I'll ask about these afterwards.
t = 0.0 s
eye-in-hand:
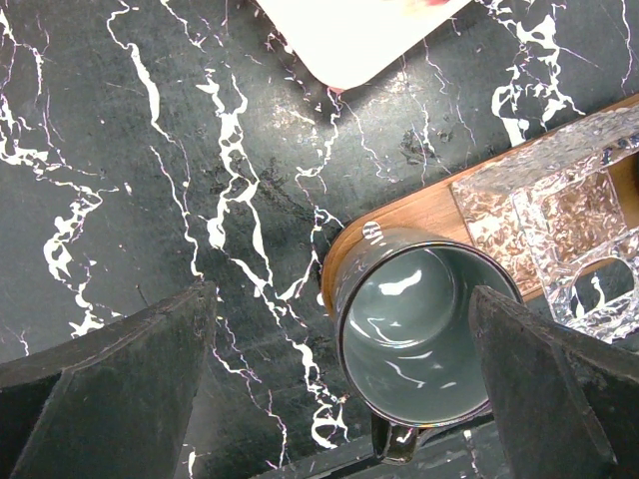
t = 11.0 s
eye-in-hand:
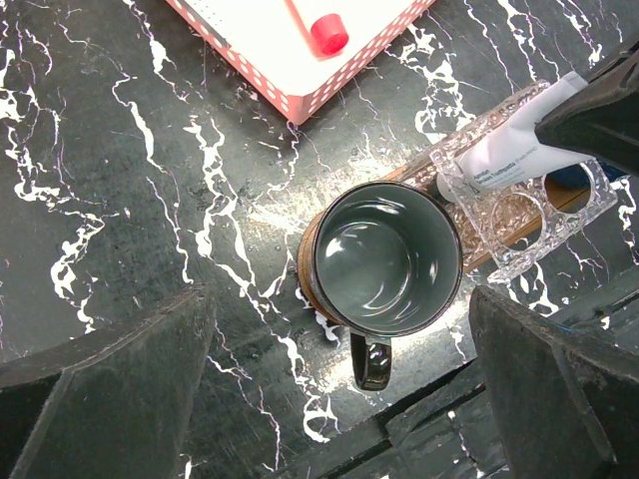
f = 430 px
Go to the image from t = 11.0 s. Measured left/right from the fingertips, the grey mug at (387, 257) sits 32 mm to the right.
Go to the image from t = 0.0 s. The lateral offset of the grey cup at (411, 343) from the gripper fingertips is 44 mm to the right.
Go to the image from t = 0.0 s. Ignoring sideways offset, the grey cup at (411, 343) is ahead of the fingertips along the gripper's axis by 47 mm.
